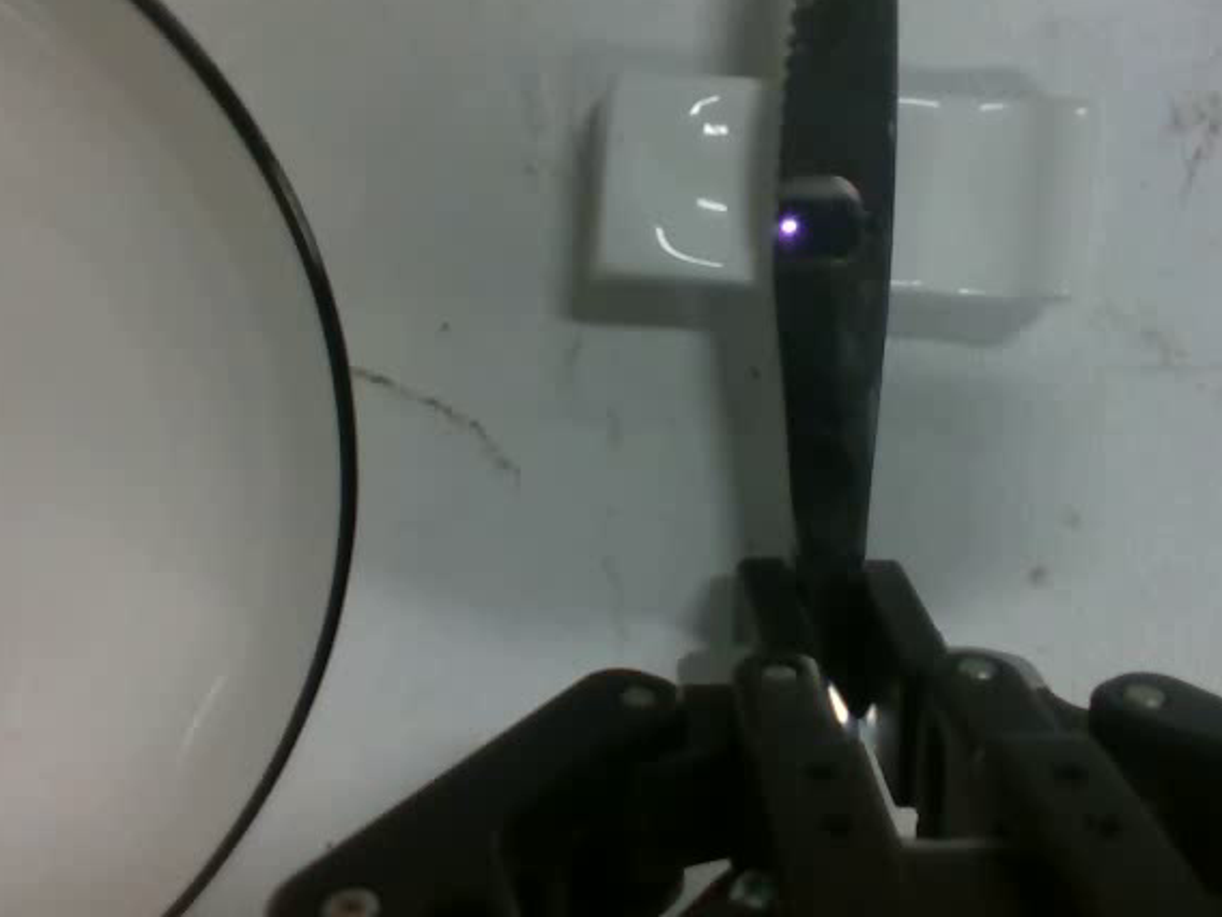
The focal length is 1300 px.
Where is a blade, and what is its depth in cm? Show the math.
Pixel: (833, 229)
Opposite edges: (777, 222), (889, 228)
Size in pixels = √((889 - 777)² + (228 - 222)²) = 112 px
Real size ≈ 1.4 cm
Distance from the camera = focal length × real size / size in pixels = 1300 × 1.4 / 112 = 16.2 cm
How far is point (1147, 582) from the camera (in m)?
0.20
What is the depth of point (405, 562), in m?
0.20
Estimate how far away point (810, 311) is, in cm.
16.8
